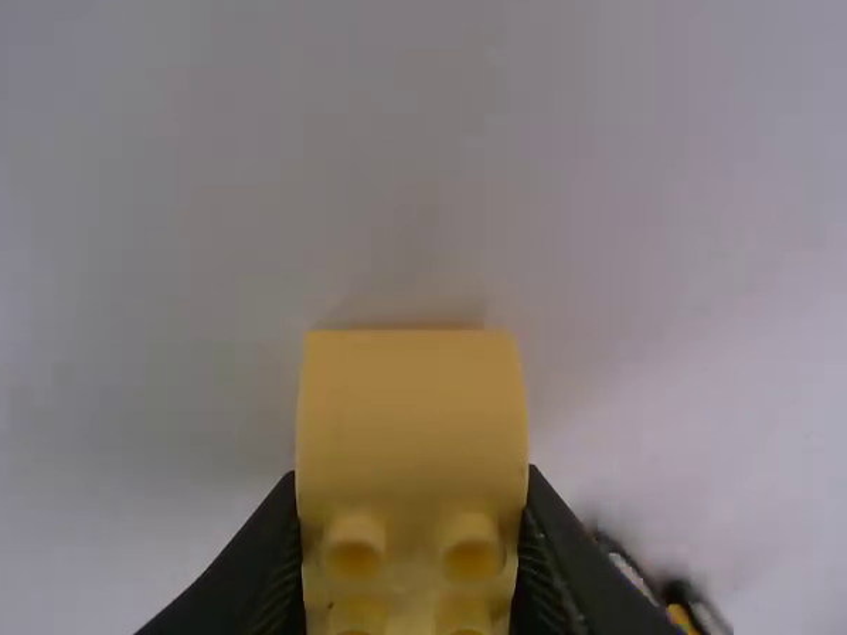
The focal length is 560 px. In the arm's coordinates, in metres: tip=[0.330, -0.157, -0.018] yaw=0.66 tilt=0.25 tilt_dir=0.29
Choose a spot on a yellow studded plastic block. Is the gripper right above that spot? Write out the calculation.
Yellow studded plastic block: at (411, 414)
Where the gripper would land: (408, 500)
Gap right in the picture ≈ -0.001 m
Gap up in the picture ≈ 0.026 m
Picture right, in the arm's axes = (cos(yaw), sin(yaw)) = (cos(0.66), sin(0.66)) = (0.790, 0.613)
Picture up, in the arm's axes = (-sin(yaw), cos(yaw)) = (-0.613, 0.790)
Move = gap right × picture right + gap up × picture up = -0.001 × (0.790, 0.613) + 0.026 × (-0.613, 0.790) = (-0.017, 0.020) m
Target = tip + move = (0.330, -0.157) + (-0.017, 0.020) = (0.313, -0.137) m
Length of the move = √((-0.017)² + 0.020²) = 0.026 m
Lined up (within 0.02 m)? 0.026 ≥ 0.02, so no
